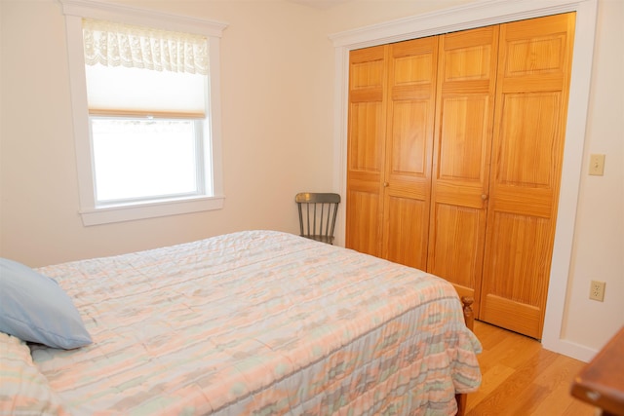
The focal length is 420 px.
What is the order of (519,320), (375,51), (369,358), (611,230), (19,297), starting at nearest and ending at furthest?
(19,297) → (369,358) → (611,230) → (519,320) → (375,51)

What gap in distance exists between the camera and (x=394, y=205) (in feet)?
11.8

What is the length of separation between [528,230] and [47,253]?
125 inches

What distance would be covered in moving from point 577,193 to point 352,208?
189 cm

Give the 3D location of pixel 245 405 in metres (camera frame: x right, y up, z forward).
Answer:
(-0.19, -0.56, 1.18)

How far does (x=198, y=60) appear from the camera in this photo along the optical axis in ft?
10.5

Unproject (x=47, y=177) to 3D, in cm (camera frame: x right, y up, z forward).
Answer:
(-167, 19, 264)

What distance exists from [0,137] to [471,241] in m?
3.16

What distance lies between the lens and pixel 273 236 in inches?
106

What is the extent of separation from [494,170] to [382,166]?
98 cm

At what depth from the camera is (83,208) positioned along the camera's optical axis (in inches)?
110

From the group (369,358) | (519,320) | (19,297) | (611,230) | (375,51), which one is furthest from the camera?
(375,51)

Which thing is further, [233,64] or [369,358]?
[233,64]

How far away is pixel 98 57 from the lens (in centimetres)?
275

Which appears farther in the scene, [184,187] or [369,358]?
[184,187]

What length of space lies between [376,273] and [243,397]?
39.8 inches

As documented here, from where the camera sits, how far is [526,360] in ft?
8.57

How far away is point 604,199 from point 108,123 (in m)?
3.22

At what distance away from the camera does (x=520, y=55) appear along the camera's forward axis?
9.00ft

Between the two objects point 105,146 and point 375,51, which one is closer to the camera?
point 105,146

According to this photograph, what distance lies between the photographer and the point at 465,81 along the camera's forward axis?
3.04m

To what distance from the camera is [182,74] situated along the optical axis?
3.17 metres

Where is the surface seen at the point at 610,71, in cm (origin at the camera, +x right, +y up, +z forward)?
(170, 78, 237)
